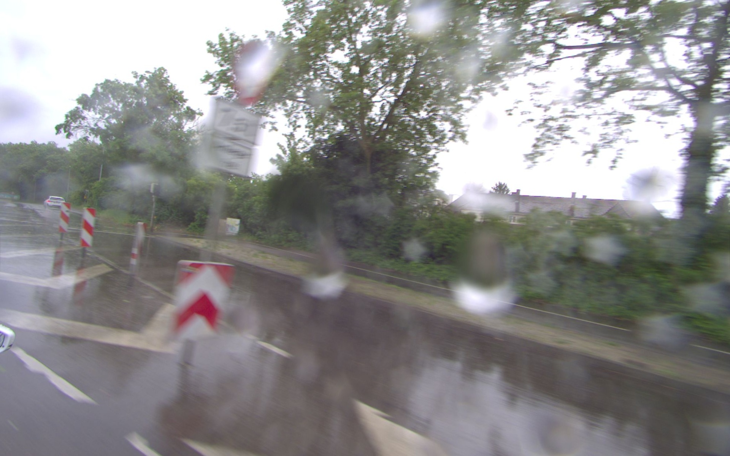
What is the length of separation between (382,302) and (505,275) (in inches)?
230

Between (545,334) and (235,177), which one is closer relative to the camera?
(235,177)

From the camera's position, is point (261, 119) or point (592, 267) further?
point (592, 267)

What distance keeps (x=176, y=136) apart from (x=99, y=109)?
1444 inches

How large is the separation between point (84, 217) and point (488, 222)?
42.8ft

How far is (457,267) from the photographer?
14.7 metres

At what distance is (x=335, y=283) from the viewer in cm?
1101

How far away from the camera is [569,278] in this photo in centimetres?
1179

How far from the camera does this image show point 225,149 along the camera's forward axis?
3602 mm

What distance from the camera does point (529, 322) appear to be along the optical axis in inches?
333

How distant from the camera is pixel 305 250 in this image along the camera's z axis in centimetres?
2186

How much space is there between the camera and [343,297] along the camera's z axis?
32.3ft

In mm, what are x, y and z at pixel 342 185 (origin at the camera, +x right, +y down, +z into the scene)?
(-1187, -2512, 18638)

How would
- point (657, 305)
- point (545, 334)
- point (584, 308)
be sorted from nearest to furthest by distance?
point (545, 334)
point (657, 305)
point (584, 308)

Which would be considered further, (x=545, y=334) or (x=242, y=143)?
(x=545, y=334)

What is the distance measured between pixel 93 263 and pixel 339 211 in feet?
39.9

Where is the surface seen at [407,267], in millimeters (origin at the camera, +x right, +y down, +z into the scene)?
(1724, 1207, 15963)

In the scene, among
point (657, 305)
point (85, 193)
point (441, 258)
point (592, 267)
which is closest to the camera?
point (657, 305)

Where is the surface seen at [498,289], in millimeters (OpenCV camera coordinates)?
(4500, 1697, 12811)

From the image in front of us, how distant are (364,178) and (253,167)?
15.6 meters

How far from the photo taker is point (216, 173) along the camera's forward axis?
11.8ft

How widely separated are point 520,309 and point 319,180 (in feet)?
45.0

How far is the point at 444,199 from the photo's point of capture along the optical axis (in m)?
16.7
